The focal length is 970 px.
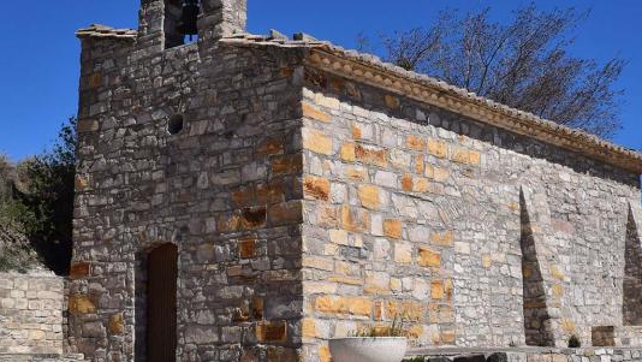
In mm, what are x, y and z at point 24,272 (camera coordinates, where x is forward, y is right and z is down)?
(14978, -4554, 1403)

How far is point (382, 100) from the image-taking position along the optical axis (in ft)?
44.2

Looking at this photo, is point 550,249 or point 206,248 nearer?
point 206,248

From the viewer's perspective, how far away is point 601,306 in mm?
17850

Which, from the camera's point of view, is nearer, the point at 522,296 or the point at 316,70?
the point at 316,70

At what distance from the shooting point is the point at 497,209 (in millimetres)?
15316

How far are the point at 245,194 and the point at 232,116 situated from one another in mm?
1143

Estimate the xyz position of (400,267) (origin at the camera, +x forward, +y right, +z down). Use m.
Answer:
(13.23, 1.09, 1.18)

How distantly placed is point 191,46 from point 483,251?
5376mm

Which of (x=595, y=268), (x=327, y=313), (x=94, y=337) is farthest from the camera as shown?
(x=595, y=268)

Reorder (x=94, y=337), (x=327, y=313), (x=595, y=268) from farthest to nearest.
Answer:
1. (x=595, y=268)
2. (x=94, y=337)
3. (x=327, y=313)

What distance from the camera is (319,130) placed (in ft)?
40.8

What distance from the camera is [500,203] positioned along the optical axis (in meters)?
15.4

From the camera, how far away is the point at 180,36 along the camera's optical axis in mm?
14611

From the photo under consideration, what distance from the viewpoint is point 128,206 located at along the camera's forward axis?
14.2m

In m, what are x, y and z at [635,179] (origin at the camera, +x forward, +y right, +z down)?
(20.10, 6.51, -0.03)

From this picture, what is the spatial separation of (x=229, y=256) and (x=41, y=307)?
356 centimetres

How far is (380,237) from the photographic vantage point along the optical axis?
42.6 ft

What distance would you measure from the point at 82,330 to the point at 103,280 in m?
0.82

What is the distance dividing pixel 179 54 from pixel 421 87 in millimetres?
3493

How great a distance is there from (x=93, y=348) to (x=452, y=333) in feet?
17.1

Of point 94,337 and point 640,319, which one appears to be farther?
point 640,319

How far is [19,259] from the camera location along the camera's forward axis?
15219 mm
